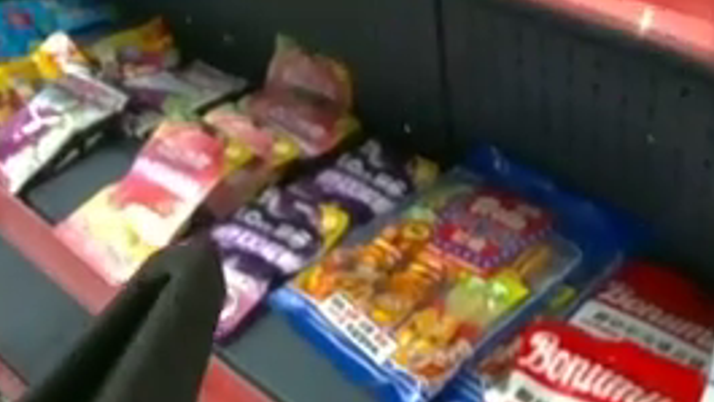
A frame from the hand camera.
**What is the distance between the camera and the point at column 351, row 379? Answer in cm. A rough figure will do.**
63 cm.

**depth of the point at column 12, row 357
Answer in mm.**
1267 mm.

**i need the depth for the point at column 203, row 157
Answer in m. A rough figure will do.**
0.82 m.

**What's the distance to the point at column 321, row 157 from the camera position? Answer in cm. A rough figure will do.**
86 cm.

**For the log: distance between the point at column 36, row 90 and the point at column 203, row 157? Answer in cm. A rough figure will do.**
28 cm.

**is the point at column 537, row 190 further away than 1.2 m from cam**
No.

